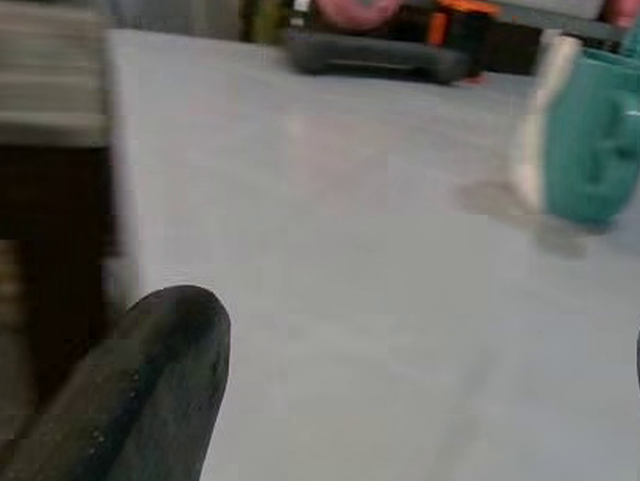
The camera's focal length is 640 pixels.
In camera coordinates, point (192, 371) has a depth of 8.4 centimetres.
In camera coordinates, point (441, 206) has a depth of 40.2 centimetres.
In camera coordinates, point (164, 400) has a depth of 7.4 centimetres.
In camera coordinates, point (573, 266) has a depth of 34.7 centimetres.
In camera coordinates, point (369, 154) has a depth of 47.6 centimetres.
In camera coordinates, point (324, 3) has a depth of 70.7 centimetres.
The distance from the camera to point (128, 365) is 7.4 centimetres.
